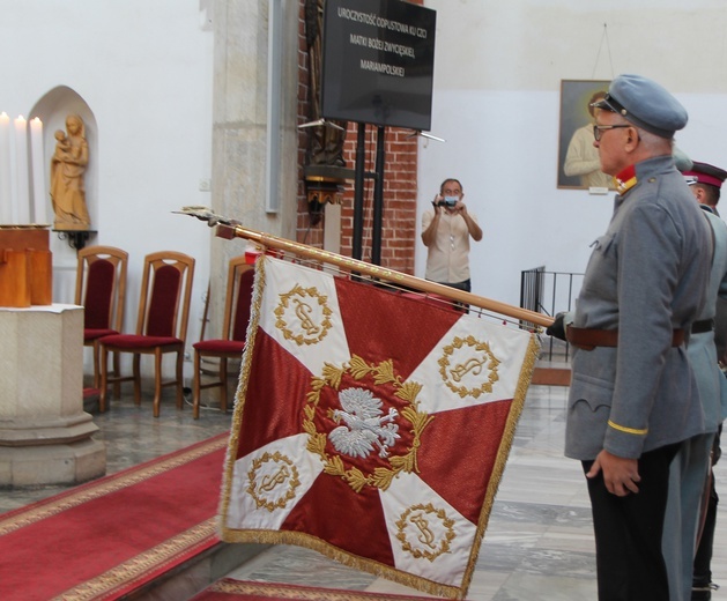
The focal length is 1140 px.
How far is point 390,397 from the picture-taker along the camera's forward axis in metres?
3.38

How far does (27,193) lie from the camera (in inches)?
198

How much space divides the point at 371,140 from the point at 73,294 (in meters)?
3.04

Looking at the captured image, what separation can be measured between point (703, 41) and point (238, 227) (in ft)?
30.0

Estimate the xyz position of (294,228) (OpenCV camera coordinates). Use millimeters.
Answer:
(-468, -487, 7676)

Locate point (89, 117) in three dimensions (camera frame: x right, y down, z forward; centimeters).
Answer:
(-191, -128, 795)

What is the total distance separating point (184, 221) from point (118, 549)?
386cm

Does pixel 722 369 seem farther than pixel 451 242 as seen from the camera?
No

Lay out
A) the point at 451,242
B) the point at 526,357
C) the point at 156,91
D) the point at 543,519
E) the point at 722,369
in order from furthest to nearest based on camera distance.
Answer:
the point at 451,242 → the point at 156,91 → the point at 543,519 → the point at 722,369 → the point at 526,357

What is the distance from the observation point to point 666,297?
2459mm

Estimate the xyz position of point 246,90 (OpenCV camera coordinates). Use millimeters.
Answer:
(-743, -1335, 7242)

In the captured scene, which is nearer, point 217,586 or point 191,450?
point 217,586

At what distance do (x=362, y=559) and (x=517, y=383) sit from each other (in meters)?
0.72

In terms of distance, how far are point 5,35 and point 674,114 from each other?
248 inches

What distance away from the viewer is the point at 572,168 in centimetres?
1165

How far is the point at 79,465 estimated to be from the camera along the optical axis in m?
5.11

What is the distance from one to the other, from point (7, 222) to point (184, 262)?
2.52m

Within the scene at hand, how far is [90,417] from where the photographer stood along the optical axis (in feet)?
17.5

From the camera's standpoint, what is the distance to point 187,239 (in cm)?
763

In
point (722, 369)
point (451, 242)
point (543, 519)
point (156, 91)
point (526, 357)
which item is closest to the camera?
point (526, 357)

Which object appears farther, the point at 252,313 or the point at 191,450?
the point at 191,450

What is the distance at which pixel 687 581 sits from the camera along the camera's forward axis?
2.92 metres

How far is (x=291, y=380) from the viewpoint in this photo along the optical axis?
3.49 m
